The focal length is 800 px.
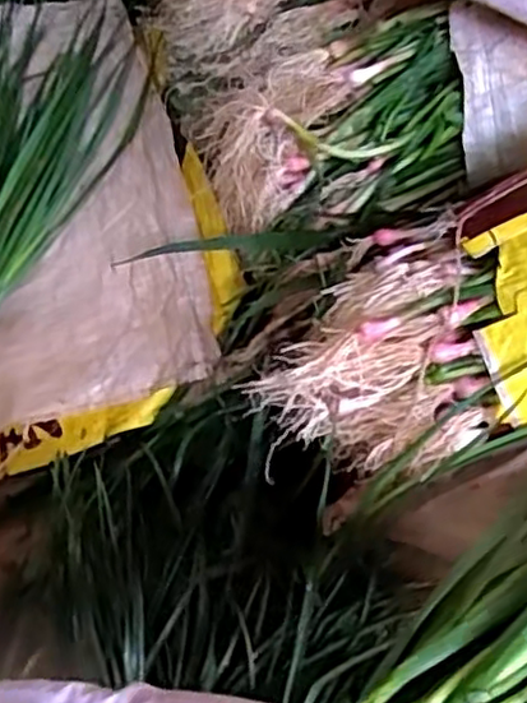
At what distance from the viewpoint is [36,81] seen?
2.965 ft

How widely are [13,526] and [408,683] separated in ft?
1.485

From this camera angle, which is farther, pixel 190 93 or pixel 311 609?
pixel 190 93

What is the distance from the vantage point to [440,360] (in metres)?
0.485

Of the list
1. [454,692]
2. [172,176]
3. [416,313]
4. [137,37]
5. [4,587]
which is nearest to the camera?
[454,692]

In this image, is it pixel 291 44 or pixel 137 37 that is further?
pixel 137 37

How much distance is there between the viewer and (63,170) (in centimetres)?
84.8

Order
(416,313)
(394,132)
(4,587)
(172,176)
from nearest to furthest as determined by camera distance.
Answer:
1. (416,313)
2. (394,132)
3. (4,587)
4. (172,176)

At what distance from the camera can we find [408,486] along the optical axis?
1.639 ft

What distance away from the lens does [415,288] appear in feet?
1.644

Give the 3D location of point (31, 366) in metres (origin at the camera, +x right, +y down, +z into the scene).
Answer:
(-0.200, 0.010, 0.729)

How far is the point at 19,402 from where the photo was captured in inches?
27.82

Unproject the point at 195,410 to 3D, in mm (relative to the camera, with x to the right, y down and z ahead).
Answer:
(-56, 47, 699)

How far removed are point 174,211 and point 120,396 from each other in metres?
0.188

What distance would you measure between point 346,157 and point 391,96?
61 millimetres

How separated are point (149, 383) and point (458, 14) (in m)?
0.392

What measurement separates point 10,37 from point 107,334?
1.367 ft

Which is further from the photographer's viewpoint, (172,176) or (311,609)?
(172,176)

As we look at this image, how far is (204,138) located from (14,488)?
1.120 feet

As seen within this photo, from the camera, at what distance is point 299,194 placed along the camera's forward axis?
655 millimetres

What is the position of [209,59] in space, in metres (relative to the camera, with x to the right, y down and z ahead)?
(-0.049, -0.267, 0.712)

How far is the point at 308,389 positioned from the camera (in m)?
0.512

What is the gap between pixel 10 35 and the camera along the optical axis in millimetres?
921
